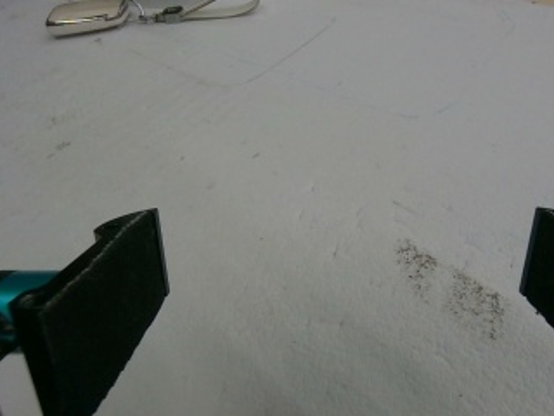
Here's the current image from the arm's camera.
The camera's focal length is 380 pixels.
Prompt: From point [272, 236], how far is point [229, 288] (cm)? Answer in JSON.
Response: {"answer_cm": 3.2}

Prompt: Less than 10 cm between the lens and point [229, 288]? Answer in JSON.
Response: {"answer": false}

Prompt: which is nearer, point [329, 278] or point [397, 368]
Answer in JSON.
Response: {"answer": "point [397, 368]"}

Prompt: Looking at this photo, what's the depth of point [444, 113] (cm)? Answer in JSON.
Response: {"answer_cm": 22.0}

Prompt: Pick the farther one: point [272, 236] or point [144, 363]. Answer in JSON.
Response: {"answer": "point [272, 236]"}

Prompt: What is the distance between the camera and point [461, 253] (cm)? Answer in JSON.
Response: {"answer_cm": 15.9}

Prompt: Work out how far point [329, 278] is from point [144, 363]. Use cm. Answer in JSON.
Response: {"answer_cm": 8.0}

